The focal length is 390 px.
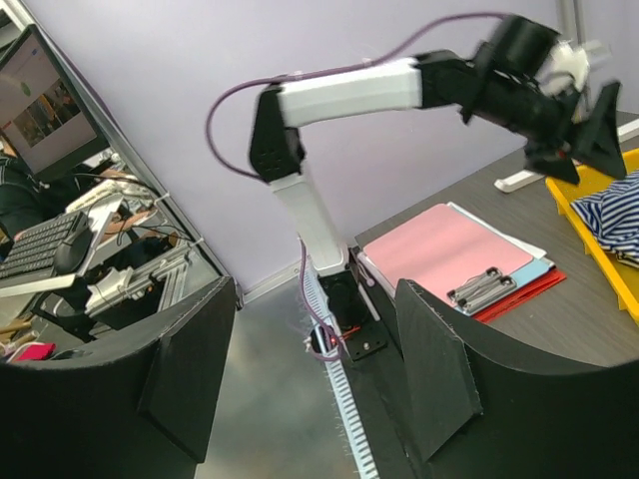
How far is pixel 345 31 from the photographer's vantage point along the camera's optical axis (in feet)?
2.703

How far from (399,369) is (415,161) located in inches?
21.79

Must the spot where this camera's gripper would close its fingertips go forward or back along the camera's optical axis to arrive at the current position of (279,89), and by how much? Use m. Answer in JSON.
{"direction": "forward", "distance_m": 0.364}

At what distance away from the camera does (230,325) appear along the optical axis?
0.146 metres

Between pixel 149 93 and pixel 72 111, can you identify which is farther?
pixel 149 93

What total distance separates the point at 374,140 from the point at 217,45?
15.96 inches

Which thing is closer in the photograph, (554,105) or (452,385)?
(452,385)

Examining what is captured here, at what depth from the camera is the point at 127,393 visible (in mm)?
69

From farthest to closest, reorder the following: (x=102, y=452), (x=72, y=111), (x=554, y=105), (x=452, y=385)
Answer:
(x=72, y=111) > (x=554, y=105) > (x=452, y=385) > (x=102, y=452)

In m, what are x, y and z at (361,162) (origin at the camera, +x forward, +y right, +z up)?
(0.961, 0.100, 0.189)

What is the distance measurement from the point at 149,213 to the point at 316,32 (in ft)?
1.761

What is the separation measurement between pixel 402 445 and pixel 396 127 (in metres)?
0.692

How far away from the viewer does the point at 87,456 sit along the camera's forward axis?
6.2 centimetres

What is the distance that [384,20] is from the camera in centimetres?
83.1

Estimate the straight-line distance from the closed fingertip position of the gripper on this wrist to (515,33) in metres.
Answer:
0.443

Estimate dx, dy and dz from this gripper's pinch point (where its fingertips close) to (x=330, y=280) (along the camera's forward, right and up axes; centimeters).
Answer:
(52.7, 2.0, -5.4)

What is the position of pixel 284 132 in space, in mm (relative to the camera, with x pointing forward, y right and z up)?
(529, -50, 145)

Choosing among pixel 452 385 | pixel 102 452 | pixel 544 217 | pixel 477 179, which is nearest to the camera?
pixel 102 452

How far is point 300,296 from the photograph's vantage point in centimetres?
92.0

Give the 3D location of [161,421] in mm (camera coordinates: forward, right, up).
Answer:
(83, -34, -39)

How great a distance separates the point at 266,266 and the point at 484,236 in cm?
54.0

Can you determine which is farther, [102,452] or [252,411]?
[252,411]

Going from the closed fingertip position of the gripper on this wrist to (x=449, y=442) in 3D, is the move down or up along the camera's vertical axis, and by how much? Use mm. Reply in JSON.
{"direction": "down", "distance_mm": 29}

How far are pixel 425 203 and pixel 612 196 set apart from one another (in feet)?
1.439

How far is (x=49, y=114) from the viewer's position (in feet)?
2.280

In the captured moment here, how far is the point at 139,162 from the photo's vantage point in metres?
0.828

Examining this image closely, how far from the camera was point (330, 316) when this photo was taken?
808 millimetres
